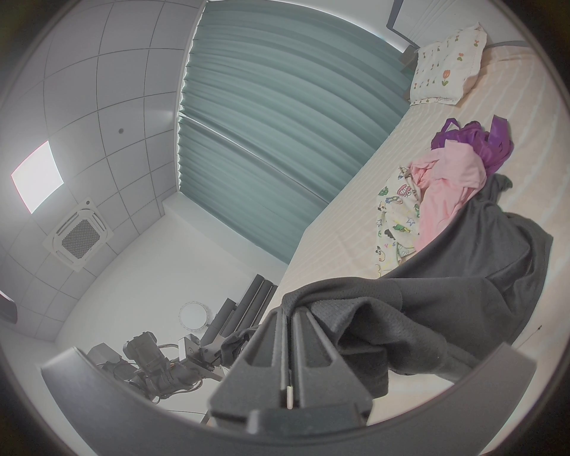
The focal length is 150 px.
Prompt: How far away from the viewer does pixel (145, 226) sit?
Response: Roughly 243 cm.

Prompt: Does pixel (173, 259) or pixel (189, 331) sit farther from the camera?
Response: Pixel (173, 259).

Prompt: Has pixel (255, 208) got more than 100 cm of space between it and the camera?
Response: Yes.

